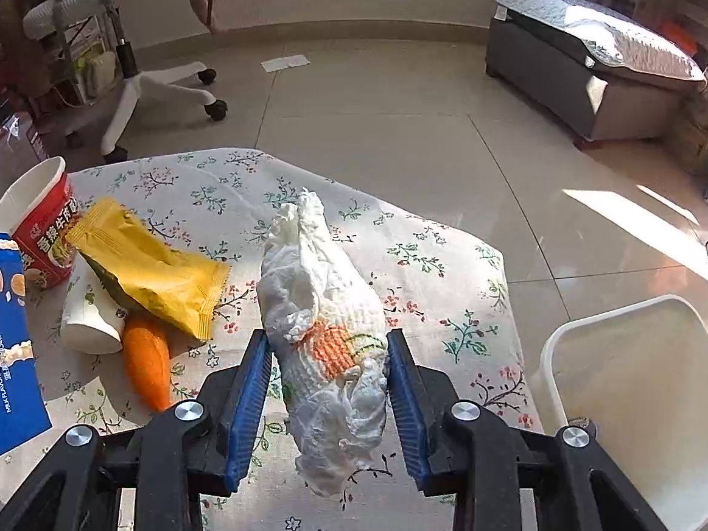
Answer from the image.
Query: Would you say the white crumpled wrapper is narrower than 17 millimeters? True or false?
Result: False
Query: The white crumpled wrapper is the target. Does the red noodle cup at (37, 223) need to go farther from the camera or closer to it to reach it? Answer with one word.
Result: Closer
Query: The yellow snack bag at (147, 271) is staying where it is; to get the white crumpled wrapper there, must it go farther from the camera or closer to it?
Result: Farther
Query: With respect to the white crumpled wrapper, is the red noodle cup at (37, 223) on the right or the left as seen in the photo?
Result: Left
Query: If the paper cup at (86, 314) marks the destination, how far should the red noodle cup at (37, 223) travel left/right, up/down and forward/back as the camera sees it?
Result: 84 millimeters right, 68 millimeters down, 34 millimeters back
